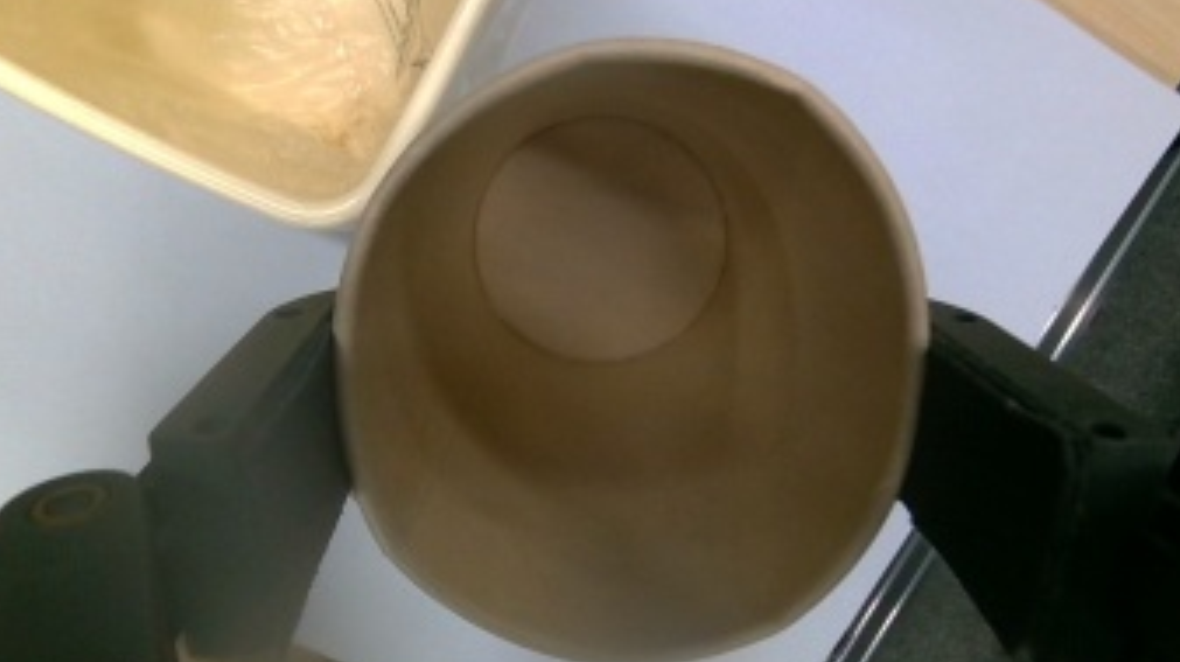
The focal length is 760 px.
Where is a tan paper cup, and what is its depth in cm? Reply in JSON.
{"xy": [632, 323], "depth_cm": 17.6}
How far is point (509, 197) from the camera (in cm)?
16.9
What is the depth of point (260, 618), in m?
0.074
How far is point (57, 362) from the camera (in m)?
0.384
